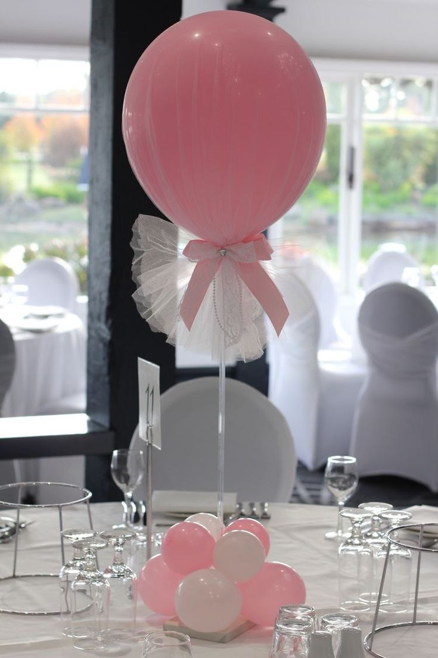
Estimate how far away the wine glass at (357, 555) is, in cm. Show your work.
Endpoints: (355, 509), (355, 611)
True size: about 19.0 cm
Apparent size = 611 - 509 = 102 px
Focal length: about 1510 px
Distance from the camera = focal length * true size / apparent size = 1510 * 19.0 / 102 = 281.3 cm
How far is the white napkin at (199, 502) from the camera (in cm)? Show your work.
Endpoints: (152, 502), (236, 504)
True size: about 18.6 cm
Apparent size = sqrt((236 - 152)^2 + (504 - 502)^2) = 84 px
Distance from the camera = focal length * true size / apparent size = 1510 * 18.6 / 84 = 334.4 cm
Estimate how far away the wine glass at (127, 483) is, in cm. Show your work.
Endpoints: (135, 451), (125, 527)
True size: about 16.3 cm
Apparent size = sqrt((135 - 125)^2 + (527 - 451)^2) = 77 px
Distance from the camera = focal length * true size / apparent size = 1510 * 16.3 / 77 = 319.6 cm
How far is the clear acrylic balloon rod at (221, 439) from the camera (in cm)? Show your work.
Endpoints: (222, 354), (220, 523)
True size: about 31.1 cm
Apparent size = sqrt((222 - 220)^2 + (523 - 354)^2) = 169 px
Distance from the camera = focal length * true size / apparent size = 1510 * 31.1 / 169 = 277.9 cm
